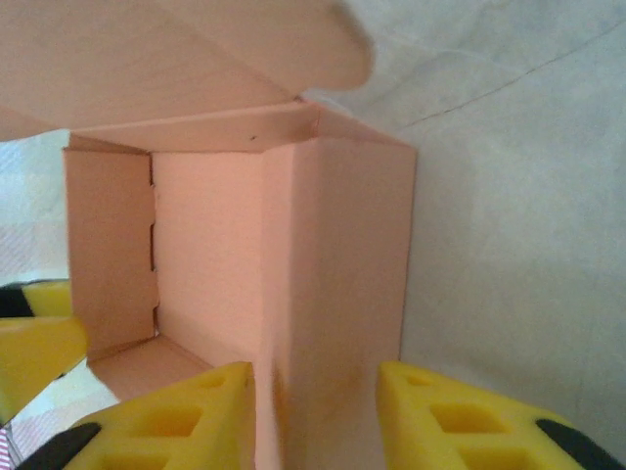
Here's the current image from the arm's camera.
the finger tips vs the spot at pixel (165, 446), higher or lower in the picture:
higher
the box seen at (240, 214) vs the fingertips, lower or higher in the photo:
higher
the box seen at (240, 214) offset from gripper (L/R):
left: 2.8 centimeters
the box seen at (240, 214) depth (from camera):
14.7 centimeters
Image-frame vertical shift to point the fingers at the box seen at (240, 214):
up
